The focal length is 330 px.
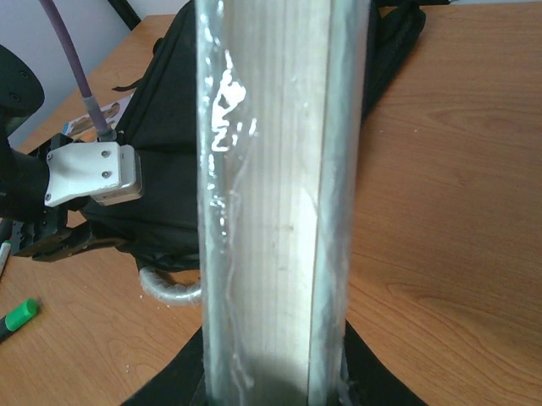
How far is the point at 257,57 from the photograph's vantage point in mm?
56

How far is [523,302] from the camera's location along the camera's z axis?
242 mm

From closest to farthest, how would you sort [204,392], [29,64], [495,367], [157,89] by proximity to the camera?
[204,392] < [495,367] < [157,89] < [29,64]

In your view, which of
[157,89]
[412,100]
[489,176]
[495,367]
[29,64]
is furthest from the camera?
[29,64]

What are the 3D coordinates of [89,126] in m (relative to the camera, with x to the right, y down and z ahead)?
(-0.340, -0.142, 0.614)

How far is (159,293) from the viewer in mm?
346

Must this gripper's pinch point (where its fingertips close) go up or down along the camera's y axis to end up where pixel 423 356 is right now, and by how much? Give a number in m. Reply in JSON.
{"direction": "down", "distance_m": 0.082}

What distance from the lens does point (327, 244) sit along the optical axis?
6.2 centimetres

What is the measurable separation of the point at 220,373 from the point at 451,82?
411 millimetres

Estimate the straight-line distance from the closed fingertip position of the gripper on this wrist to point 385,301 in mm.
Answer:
211

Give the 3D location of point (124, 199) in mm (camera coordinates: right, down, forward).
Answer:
(-127, -3, 284)

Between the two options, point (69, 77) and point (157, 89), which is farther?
point (69, 77)

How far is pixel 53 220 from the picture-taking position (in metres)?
0.27

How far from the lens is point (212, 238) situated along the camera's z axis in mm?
62

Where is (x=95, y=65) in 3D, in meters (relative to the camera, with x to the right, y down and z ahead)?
(-0.440, -0.341, 0.819)

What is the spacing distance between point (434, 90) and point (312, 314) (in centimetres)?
38.6

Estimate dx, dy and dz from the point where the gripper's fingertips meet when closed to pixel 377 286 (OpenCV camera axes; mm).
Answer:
(90, 39, 190)

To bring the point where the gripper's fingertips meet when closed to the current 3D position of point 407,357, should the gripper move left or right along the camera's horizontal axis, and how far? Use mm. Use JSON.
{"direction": "right", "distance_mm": 103}

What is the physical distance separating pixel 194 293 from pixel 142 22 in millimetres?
756

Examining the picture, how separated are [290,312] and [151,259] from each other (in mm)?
323

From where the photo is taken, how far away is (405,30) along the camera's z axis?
1.370 ft

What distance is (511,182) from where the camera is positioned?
0.952 feet

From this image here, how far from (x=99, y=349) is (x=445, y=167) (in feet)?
1.33

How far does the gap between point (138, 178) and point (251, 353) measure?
9.62 inches

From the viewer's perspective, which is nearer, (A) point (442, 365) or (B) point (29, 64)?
(A) point (442, 365)

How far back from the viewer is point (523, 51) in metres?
0.36
